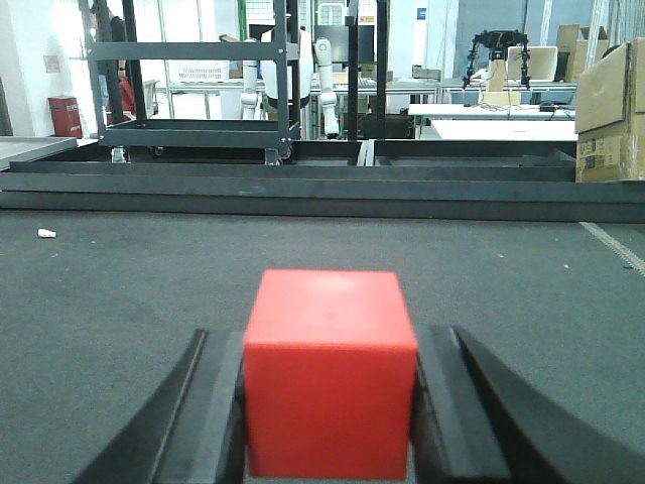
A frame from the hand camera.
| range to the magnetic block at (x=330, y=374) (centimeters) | 9.1 |
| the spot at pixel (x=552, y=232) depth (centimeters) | 88.9 |
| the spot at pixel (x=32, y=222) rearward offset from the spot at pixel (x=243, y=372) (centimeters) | 88.9 |
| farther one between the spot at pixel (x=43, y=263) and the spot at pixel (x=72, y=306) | spot at pixel (x=43, y=263) |
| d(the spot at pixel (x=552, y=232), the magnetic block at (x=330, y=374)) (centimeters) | 89.7 |
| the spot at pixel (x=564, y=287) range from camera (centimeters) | 69.6 |
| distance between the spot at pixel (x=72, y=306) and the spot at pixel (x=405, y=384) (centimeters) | 67.4 |
